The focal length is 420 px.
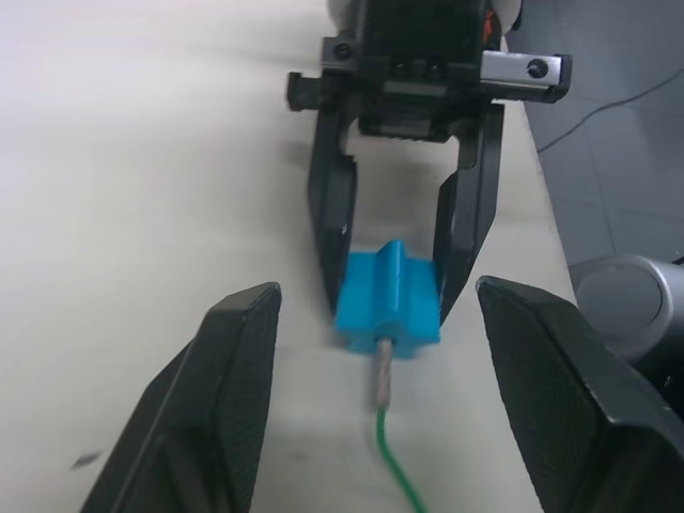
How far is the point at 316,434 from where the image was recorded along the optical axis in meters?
0.129

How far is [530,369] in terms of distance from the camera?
0.236ft

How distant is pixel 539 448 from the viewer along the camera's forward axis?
6.9 cm

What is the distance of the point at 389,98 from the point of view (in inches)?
5.59

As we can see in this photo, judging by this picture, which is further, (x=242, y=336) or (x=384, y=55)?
(x=384, y=55)

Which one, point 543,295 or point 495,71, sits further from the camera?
point 495,71

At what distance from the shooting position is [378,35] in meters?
0.125

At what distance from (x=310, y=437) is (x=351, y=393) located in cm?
1.9

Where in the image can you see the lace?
(390, 465)

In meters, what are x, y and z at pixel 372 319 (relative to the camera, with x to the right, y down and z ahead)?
(0.010, 0.020, 0.134)

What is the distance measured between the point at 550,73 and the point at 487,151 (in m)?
0.029

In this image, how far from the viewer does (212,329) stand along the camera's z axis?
0.069 metres

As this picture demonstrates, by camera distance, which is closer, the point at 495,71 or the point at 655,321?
the point at 495,71

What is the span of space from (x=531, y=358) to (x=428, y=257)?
97 mm

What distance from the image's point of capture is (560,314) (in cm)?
7.1

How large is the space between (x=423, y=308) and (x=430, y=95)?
69 millimetres

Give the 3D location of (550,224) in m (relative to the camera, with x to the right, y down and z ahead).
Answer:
(0.092, -0.014, 0.184)

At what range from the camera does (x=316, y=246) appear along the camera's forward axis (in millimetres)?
142
